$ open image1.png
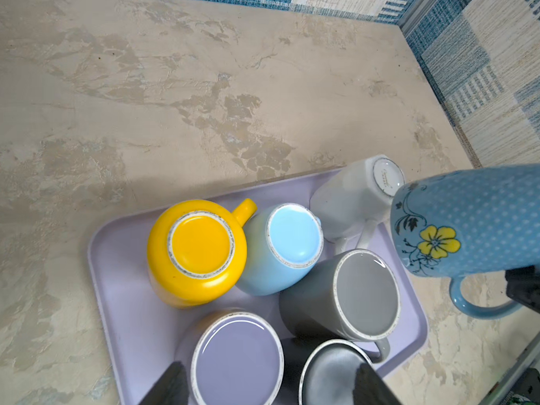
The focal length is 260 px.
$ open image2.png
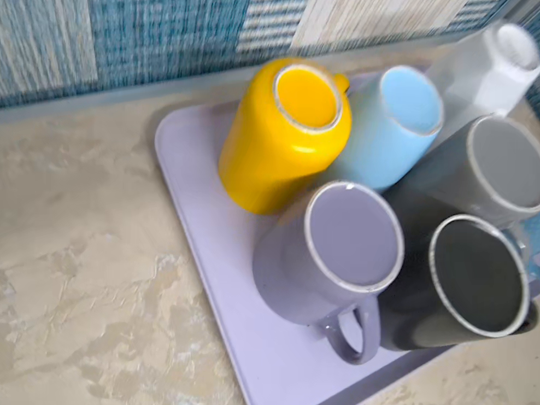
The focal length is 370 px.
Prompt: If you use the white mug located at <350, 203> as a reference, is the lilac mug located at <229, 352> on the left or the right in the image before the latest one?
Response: left

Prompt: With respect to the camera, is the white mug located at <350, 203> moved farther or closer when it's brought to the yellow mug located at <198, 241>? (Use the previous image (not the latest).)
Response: closer

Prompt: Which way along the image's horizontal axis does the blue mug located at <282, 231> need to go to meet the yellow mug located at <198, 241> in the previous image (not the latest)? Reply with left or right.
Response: left

